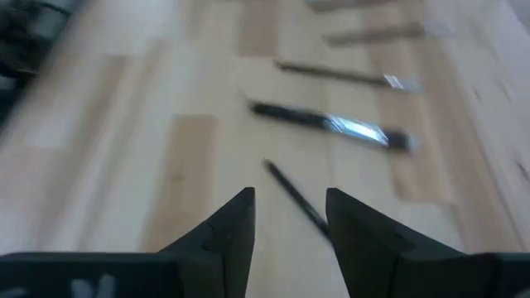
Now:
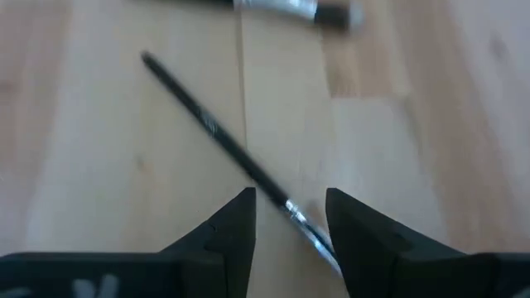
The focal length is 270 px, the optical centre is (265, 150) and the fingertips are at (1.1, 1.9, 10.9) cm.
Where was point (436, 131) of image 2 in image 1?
[475, 229]
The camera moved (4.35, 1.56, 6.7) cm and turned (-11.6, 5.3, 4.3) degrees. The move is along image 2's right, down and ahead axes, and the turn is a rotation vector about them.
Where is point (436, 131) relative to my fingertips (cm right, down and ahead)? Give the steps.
Match in image 1: (475, 229)
Lens distortion: small, but the shift is too small to rely on once the turn is undone
Depth ≈ 13.2 cm
Right of the camera = (x - centre x) · depth / focal length = (436 - 265) · 13.2 / 270 = 8.4 cm
Down from the camera = (y - centre y) · depth / focal length = (131 - 150) · 13.2 / 270 = -0.9 cm
Offset = (right, down, depth) - fingertips = (8.4, -0.9, 13.2) - (1.1, 1.9, 10.9) = (7.3, -2.8, 2.3) cm
Between the fingers? no
